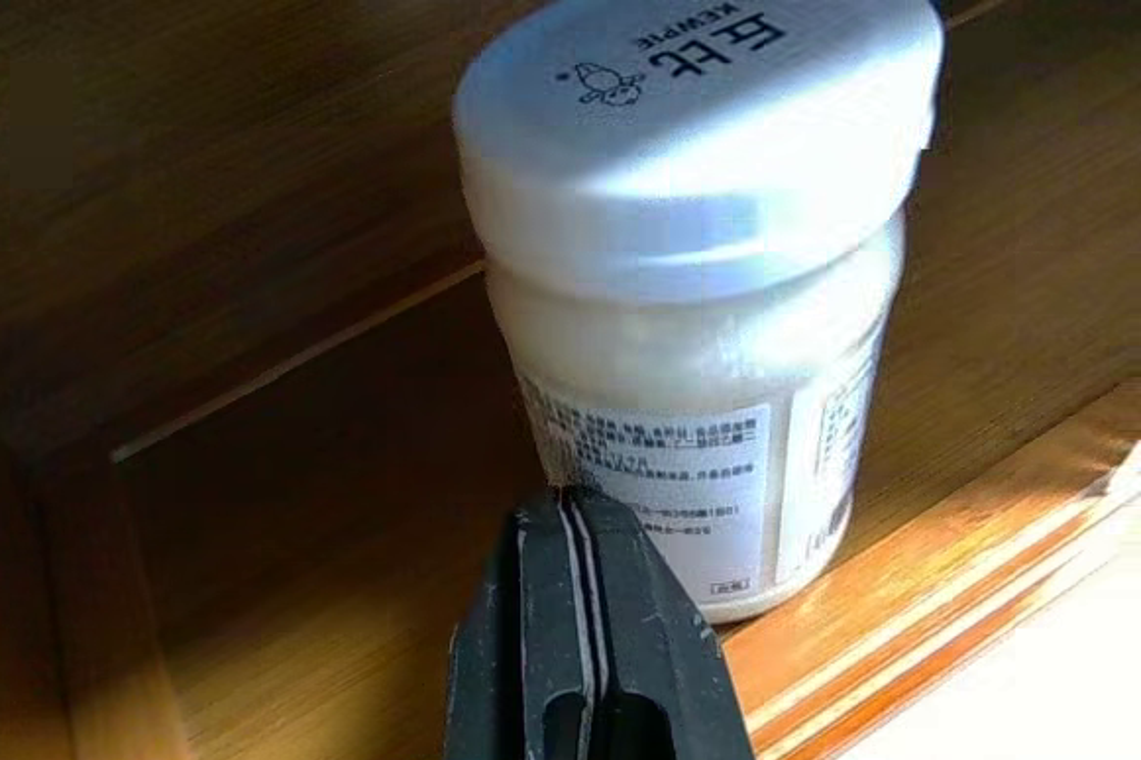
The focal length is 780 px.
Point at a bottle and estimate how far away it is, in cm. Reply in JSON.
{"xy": [690, 171], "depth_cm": 7.7}
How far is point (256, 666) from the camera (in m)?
0.16
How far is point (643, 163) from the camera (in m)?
0.08
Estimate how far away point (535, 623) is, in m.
0.08
